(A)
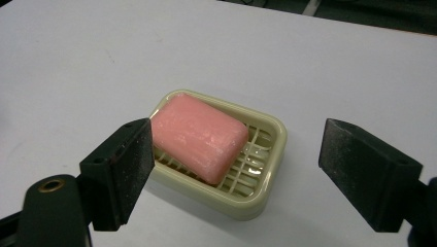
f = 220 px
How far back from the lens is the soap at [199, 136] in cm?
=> Approximately 17.6 cm
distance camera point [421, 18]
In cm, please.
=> Approximately 130.9 cm
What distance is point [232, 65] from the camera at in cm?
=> Approximately 28.2 cm
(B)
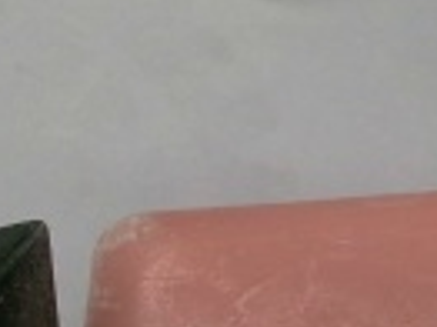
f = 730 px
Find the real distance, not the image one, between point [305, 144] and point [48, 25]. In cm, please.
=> Approximately 7.7 cm
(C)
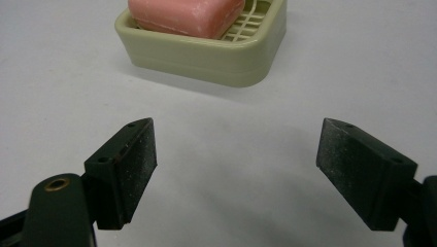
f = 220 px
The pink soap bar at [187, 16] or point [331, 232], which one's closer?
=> Point [331, 232]
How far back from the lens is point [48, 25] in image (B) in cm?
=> Approximately 19.2 cm
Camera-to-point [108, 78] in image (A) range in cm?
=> Approximately 29.1 cm
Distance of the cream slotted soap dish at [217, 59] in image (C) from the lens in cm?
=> Approximately 14.5 cm
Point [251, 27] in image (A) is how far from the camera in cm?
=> Approximately 32.2 cm
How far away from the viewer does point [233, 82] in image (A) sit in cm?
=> Approximately 26.6 cm
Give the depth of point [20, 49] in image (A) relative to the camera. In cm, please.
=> Approximately 35.1 cm
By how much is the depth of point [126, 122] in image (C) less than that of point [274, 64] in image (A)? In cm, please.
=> 11.8 cm
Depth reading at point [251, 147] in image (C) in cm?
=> Approximately 13.2 cm
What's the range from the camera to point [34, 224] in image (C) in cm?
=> Approximately 4.9 cm
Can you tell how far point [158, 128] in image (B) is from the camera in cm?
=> Approximately 16.5 cm
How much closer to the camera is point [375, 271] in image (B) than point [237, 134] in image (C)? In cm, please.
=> 5.1 cm
